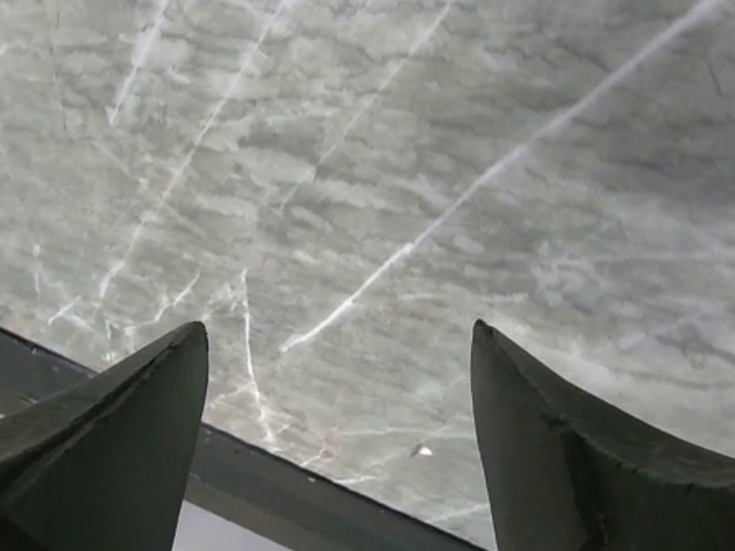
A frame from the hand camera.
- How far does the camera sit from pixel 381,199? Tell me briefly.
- Looking through the camera, pixel 381,199 is about 20.5 cm away.
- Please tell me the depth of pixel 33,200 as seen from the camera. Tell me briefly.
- The camera sees pixel 33,200 at a depth of 27.6 cm.
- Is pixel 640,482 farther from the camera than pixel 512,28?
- no
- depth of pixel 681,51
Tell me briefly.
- The camera is separated from pixel 681,51 by 14.3 cm.
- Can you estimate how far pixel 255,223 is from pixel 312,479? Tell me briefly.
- The distance separating pixel 312,479 and pixel 255,223 is roughly 19.1 cm.
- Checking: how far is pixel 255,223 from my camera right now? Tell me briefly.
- Looking through the camera, pixel 255,223 is about 23.5 cm away.
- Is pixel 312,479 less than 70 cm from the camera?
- yes
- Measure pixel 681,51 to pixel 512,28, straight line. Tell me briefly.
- Measured in 3D, the distance from pixel 681,51 to pixel 512,28 is 3.8 cm.
